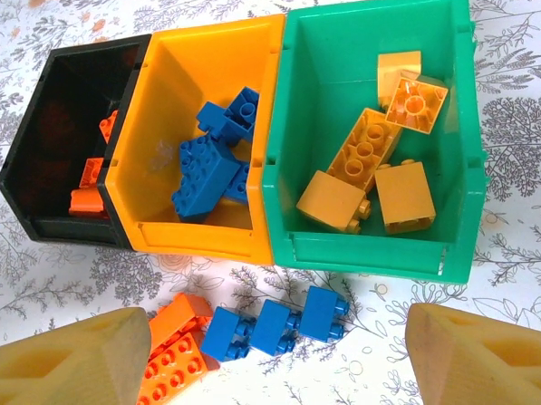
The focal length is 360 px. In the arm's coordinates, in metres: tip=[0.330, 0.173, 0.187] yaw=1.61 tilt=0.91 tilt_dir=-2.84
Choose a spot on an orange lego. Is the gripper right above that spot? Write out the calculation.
Orange lego: at (404, 196)
Going straight down, the gripper lands at: (357, 335)
Offset right in the image: about 0.044 m
Offset up in the image: about 0.082 m
Image right, in the arm's axes = (cos(yaw), sin(yaw)) = (cos(1.61), sin(1.61)) = (-0.039, 0.999)
Image up, in the arm's axes = (-sin(yaw), cos(yaw)) = (-0.999, -0.039)
Move = offset right * image right + offset up * image up = 0.044 * (-0.039, 0.999) + 0.082 * (-0.999, -0.039) = (-0.084, 0.041) m
Target = tip + move = (0.330, 0.173) + (-0.084, 0.041) = (0.246, 0.214) m
Distance to move = sqrt((-0.084)^2 + 0.041^2) = 0.093 m
Lined up (within 0.02 m)? 0.093 >= 0.02, so no
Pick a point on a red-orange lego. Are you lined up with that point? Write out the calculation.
Red-orange lego: at (181, 364)
Going straight down, the gripper lands at: (357, 335)
Offset right in the image: about -0.124 m
Offset up in the image: about -0.016 m
Image right, in the arm's axes = (cos(yaw), sin(yaw)) = (cos(1.61), sin(1.61)) = (-0.039, 0.999)
Image up, in the arm's axes = (-sin(yaw), cos(yaw)) = (-0.999, -0.039)
Move = offset right * image right + offset up * image up = -0.124 * (-0.039, 0.999) + (-0.016) * (-0.999, -0.039) = (0.021, -0.123) m
Target = tip + move = (0.330, 0.173) + (0.021, -0.123) = (0.351, 0.050) m
Distance to move = sqrt(0.021^2 + (-0.123)^2) = 0.125 m
Lined up (within 0.02 m)? 0.125 >= 0.02, so no
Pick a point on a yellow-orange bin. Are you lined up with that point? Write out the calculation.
Yellow-orange bin: at (195, 65)
Going straight down, the gripper lands at: (357, 335)
Offset right in the image: about -0.110 m
Offset up in the image: about 0.226 m
Image right, in the arm's axes = (cos(yaw), sin(yaw)) = (cos(1.61), sin(1.61)) = (-0.039, 0.999)
Image up, in the arm's axes = (-sin(yaw), cos(yaw)) = (-0.999, -0.039)
Move = offset right * image right + offset up * image up = -0.110 * (-0.039, 0.999) + 0.226 * (-0.999, -0.039) = (-0.221, -0.119) m
Target = tip + move = (0.330, 0.173) + (-0.221, -0.119) = (0.109, 0.054) m
Distance to move = sqrt((-0.221)^2 + (-0.119)^2) = 0.251 m
Lined up (within 0.02 m)? 0.251 >= 0.02, so no
